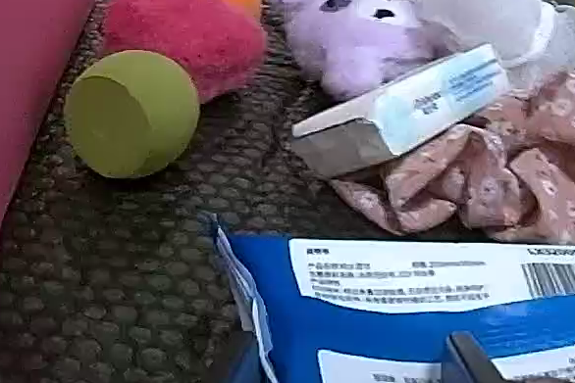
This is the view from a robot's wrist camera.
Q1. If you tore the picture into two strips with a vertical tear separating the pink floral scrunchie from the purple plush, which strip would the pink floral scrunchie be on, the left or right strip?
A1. Right.

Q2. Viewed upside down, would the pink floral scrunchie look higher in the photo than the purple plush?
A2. Yes.

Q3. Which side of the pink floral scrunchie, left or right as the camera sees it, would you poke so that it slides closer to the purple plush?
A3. Right.

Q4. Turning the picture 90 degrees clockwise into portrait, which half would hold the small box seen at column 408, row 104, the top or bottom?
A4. Bottom.

